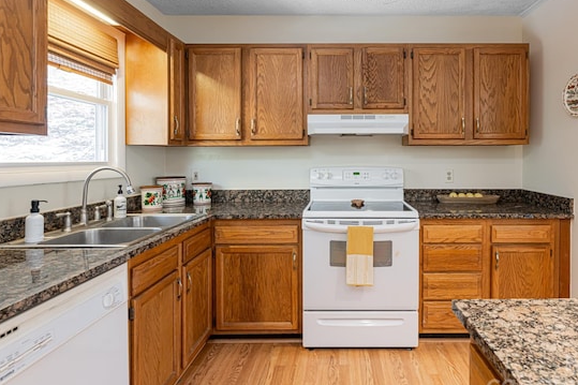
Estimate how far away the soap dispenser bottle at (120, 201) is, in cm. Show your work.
Endpoints: (120, 184), (119, 218)
Real size: about 20.4 cm
Size in pixels = sqrt((120 - 119)^2 + (218 - 184)^2) = 34 px
Focal length: about 390 px
Depth = focal length * real size / size in pixels = 390 * 20.4 / 34 = 234.0 cm
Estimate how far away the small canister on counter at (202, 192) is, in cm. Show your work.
Endpoints: (202, 182), (202, 205)
Real size: about 18.0 cm
Size in pixels = 205 - 182 = 23 px
Depth = focal length * real size / size in pixels = 390 * 18.0 / 23 = 305.2 cm
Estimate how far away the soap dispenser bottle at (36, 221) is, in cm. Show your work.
Endpoints: (36, 199), (33, 243)
Real size: about 18.9 cm
Size in pixels = sqrt((36 - 33)^2 + (243 - 199)^2) = 44 px
Depth = focal length * real size / size in pixels = 390 * 18.9 / 44 = 167.5 cm
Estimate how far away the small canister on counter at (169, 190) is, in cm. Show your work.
Endpoints: (170, 176), (170, 207)
Real size: about 24.3 cm
Size in pixels = 207 - 176 = 31 px
Depth = focal length * real size / size in pixels = 390 * 24.3 / 31 = 305.7 cm
